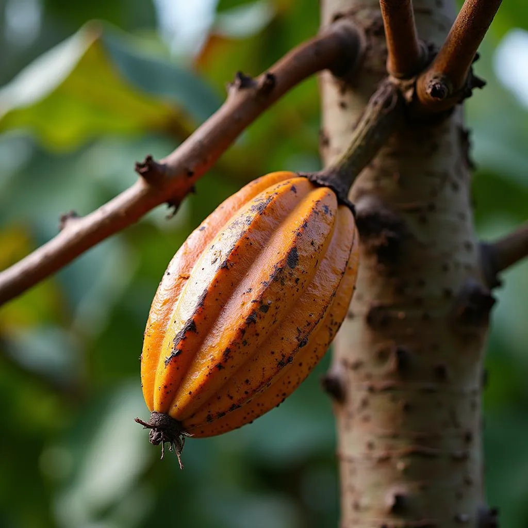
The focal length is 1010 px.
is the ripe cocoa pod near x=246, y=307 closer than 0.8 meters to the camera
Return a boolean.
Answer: True
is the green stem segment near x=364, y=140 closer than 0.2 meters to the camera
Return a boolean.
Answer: False
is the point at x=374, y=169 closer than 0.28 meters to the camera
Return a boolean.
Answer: False
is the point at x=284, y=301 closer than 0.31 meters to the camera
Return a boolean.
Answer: False
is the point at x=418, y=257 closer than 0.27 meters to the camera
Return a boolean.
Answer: False
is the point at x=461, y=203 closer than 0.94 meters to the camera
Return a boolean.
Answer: True
